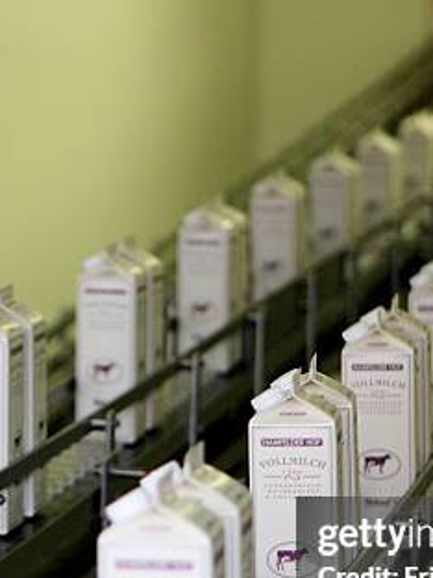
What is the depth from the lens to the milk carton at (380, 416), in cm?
357.2
